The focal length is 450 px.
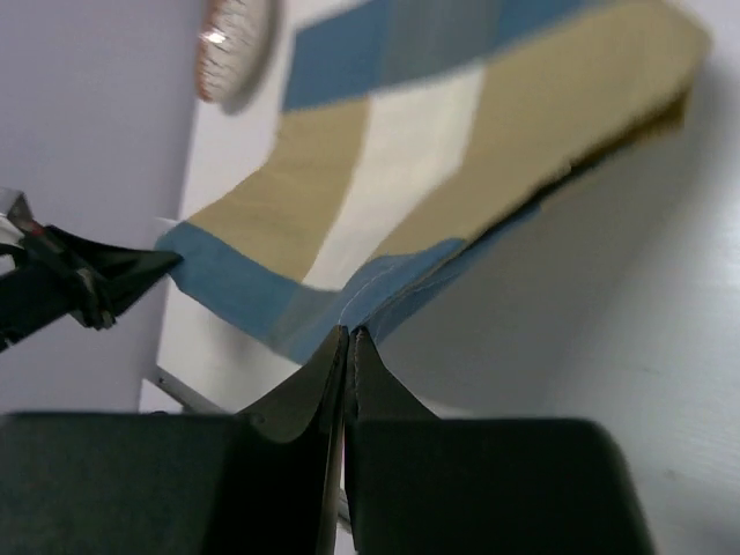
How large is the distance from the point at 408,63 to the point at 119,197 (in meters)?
0.60

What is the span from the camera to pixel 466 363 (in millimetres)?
327

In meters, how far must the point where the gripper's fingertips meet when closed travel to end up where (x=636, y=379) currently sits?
0.18

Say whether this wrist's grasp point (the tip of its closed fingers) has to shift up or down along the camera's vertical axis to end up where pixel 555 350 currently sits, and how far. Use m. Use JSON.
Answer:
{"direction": "down", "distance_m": 0.025}

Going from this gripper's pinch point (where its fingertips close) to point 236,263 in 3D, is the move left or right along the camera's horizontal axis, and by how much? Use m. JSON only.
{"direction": "left", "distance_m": 0.132}

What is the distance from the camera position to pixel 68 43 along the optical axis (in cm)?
72.3

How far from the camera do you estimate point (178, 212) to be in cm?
84.6

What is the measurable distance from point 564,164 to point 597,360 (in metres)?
0.11

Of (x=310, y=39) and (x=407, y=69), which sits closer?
(x=407, y=69)

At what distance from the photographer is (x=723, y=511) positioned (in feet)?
0.69

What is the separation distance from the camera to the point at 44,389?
2.370ft

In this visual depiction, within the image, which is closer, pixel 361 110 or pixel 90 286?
pixel 90 286

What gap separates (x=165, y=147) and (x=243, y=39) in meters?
0.26

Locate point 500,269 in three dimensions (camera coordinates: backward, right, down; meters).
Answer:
(-0.316, 0.090, -0.010)

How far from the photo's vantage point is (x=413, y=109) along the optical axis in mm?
401

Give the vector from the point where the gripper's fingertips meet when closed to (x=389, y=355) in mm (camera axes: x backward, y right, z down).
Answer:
(-235, 22, 44)

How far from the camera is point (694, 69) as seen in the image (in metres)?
0.22

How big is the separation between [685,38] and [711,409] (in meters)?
0.19

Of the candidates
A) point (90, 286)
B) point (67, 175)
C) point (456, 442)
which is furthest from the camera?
point (67, 175)

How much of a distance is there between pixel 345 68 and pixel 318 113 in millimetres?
57

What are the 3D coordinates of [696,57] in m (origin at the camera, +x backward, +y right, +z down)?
(-0.220, 0.161, -0.112)

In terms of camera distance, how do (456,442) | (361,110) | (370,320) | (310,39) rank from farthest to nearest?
1. (310,39)
2. (361,110)
3. (370,320)
4. (456,442)

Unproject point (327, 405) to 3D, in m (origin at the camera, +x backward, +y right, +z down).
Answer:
(-0.085, -0.008, 0.023)

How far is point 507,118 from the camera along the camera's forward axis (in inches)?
12.50

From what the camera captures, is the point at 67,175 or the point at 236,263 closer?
the point at 236,263

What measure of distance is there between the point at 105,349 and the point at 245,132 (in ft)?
1.48

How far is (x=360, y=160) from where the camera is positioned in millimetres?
448
